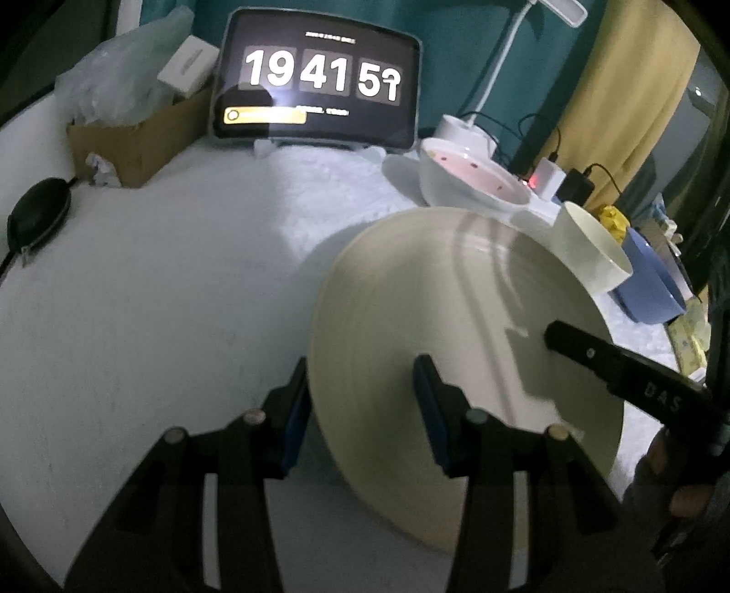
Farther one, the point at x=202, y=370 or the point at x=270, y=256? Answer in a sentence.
The point at x=270, y=256 is the farther one.
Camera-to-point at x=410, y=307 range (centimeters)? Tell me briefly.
Estimated at 14.9 cm.
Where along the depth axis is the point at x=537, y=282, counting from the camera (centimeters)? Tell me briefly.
17.5 cm from the camera.
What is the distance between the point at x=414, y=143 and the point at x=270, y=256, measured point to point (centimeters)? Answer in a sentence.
I'd say 25.6 cm.
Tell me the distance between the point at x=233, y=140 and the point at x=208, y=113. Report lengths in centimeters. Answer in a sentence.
They're about 6.4 cm apart.
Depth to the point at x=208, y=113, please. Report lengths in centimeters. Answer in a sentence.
It's about 24.0 cm away.
